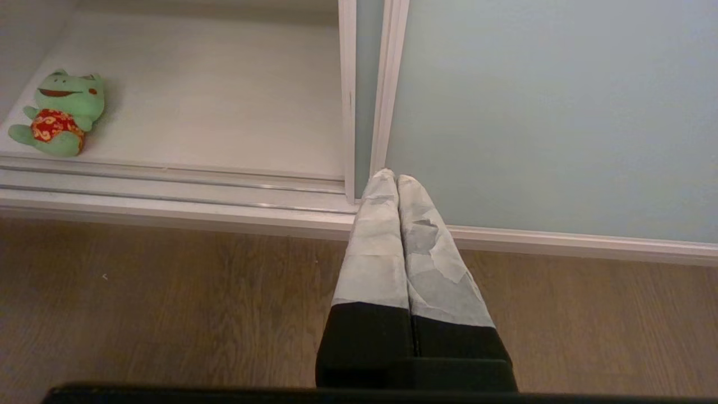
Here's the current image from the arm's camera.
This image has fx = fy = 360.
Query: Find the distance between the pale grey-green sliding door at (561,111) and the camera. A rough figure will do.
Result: About 0.41 m from the camera.
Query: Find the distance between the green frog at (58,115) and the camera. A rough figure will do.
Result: About 0.69 m from the camera.
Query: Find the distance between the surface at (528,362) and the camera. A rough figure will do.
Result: About 0.70 m from the camera.
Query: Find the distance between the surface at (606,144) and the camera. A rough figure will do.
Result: About 0.46 m from the camera.
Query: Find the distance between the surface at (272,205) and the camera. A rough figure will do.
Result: About 0.72 m from the camera.
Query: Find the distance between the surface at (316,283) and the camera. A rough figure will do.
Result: About 0.73 m from the camera.
